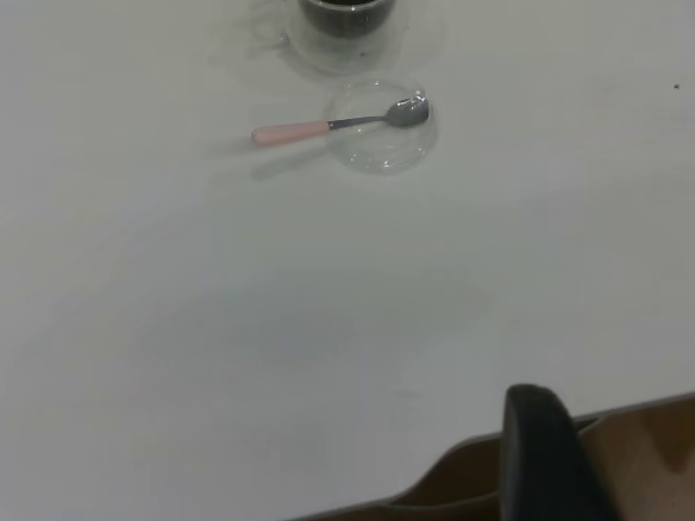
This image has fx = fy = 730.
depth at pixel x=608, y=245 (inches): 20.4
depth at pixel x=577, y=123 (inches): 22.2
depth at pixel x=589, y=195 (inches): 21.1
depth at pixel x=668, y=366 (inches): 18.9
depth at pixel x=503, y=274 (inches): 20.1
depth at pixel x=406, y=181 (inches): 21.3
